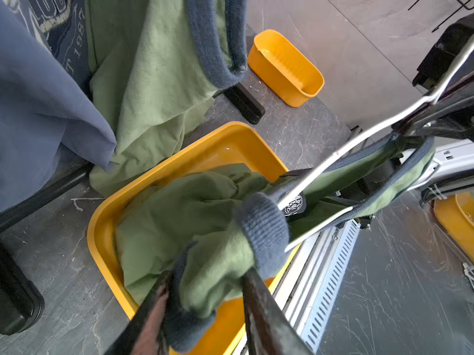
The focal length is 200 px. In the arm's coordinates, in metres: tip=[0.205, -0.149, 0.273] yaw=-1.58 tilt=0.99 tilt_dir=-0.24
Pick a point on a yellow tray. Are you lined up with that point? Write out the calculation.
Yellow tray: at (233, 144)
Where the gripper would land if lowered vertically: (208, 282)
Gap right in the picture ~ 0.144 m
Gap up in the picture ~ 0.257 m
Picture right, in the arm's axes = (cos(yaw), sin(yaw)) = (cos(-1.58), sin(-1.58)) = (-0.009, -1.000)
Picture up, in the arm's axes = (-sin(yaw), cos(yaw)) = (1.000, -0.009)
Move = gap right * picture right + gap up * picture up = 0.144 * (-0.009, -1.000) + 0.257 * (1.000, -0.009) = (0.256, -0.146) m
New position = tip + move = (0.205, -0.149) + (0.256, -0.146) = (0.461, -0.295) m
Distance to move = sqrt(0.256**2 + (-0.146)**2) = 0.295 m
Lined up (within 0.02 m)? 0.295 >= 0.02, so no
